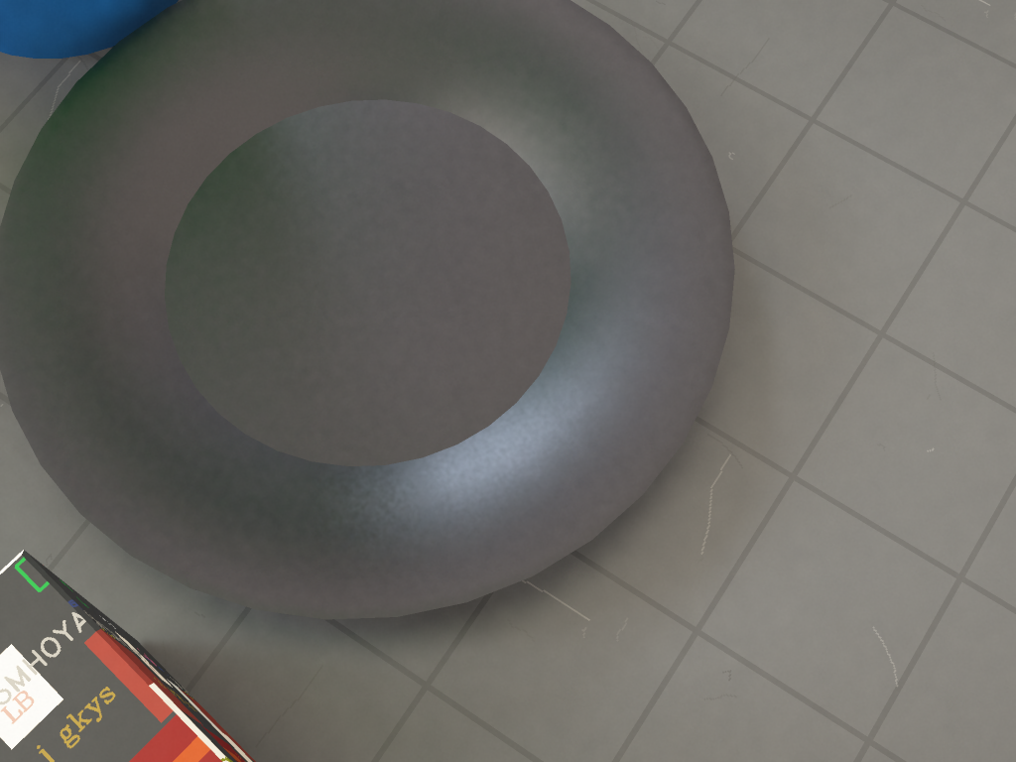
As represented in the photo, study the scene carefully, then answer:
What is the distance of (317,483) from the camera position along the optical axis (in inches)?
12.55

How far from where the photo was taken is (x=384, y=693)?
0.308 metres

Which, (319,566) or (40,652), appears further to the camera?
(319,566)

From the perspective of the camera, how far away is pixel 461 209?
0.347 m

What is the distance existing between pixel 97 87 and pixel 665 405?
0.159 m

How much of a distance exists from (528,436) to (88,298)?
0.107m

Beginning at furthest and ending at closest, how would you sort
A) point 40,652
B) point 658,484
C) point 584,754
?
1. point 658,484
2. point 584,754
3. point 40,652

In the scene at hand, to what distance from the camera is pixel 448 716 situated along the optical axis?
1.004 feet

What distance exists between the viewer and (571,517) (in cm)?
30.8

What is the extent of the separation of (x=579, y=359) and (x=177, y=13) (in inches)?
5.29

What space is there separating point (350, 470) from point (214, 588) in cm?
4.1

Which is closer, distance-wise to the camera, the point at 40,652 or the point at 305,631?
the point at 40,652

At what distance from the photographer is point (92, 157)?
1.128 ft

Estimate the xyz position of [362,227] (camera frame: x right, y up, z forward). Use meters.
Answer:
(-0.035, 0.037, 0.345)

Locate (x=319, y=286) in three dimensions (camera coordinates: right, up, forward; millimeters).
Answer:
(-45, 23, 340)

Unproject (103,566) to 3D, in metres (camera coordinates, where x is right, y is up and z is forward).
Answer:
(-0.090, -0.041, 0.319)

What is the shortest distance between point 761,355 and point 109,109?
16.8cm

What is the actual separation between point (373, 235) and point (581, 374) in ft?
0.205

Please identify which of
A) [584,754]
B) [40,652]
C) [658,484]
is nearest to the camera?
[40,652]

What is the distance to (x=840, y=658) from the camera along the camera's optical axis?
1.017 ft

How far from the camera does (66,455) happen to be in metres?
0.314

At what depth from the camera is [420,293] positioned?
1.112ft
